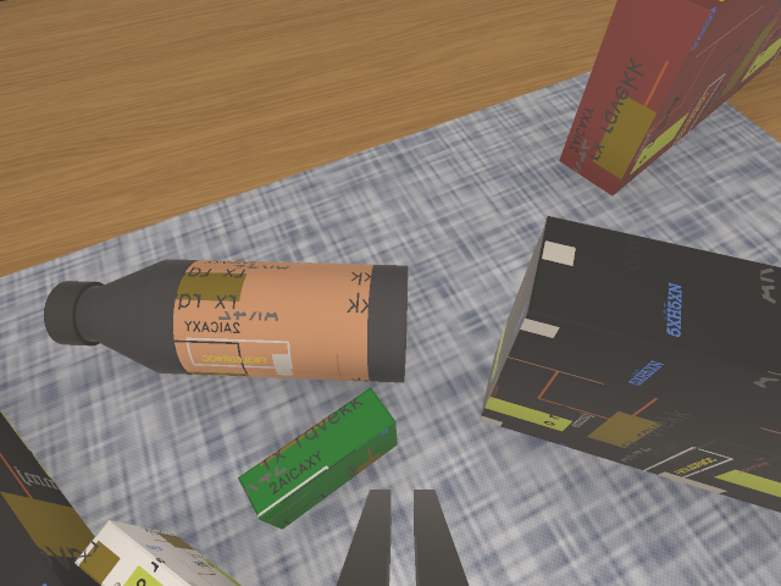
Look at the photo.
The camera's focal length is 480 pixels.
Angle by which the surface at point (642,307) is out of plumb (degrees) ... 90
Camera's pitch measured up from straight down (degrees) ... 31
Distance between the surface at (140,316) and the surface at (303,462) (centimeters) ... 9.0
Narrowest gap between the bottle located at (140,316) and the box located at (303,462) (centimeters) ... 0.8
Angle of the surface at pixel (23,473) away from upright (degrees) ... 0
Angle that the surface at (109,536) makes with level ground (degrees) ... 0
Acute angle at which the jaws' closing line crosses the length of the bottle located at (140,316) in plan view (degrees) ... 2
